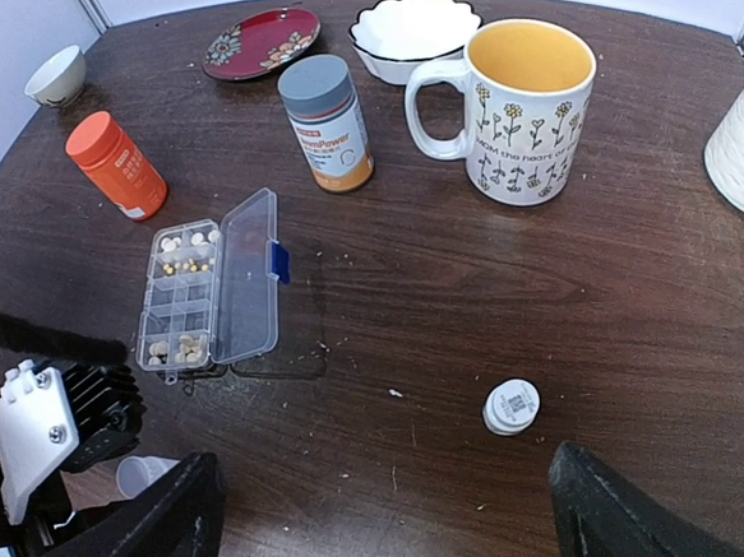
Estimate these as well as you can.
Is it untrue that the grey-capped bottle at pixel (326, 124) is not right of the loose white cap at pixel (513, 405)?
no
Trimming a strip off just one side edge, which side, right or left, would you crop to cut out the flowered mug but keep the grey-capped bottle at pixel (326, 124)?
right
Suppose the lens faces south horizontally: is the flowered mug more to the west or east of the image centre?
west
